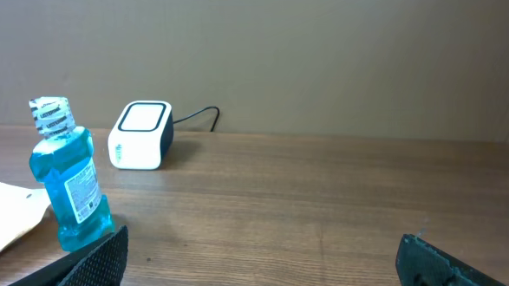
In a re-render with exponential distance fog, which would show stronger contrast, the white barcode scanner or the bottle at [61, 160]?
the bottle
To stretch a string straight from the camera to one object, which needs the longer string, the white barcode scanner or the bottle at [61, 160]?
the white barcode scanner
